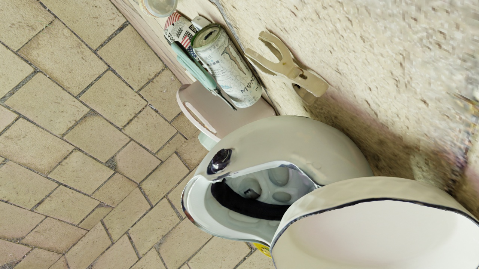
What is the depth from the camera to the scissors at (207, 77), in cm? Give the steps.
Opposite edges: (171, 43), (236, 110)
Real size across the view ~ 16.7 cm
Apparent size = sqrt((236 - 171)**2 + (110 - 43)**2) = 93 px
Focal length ~ 340 px
Distance from the camera = focal length * real size / apparent size = 340 * 16.7 / 93 = 61.1 cm
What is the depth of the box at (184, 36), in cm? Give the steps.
Opposite edges: (174, 12), (201, 64)
Real size across the view ~ 12.0 cm
Apparent size = sqrt((201 - 174)**2 + (64 - 12)**2) = 59 px
Distance from the camera = focal length * real size / apparent size = 340 * 12.0 / 59 = 69.2 cm
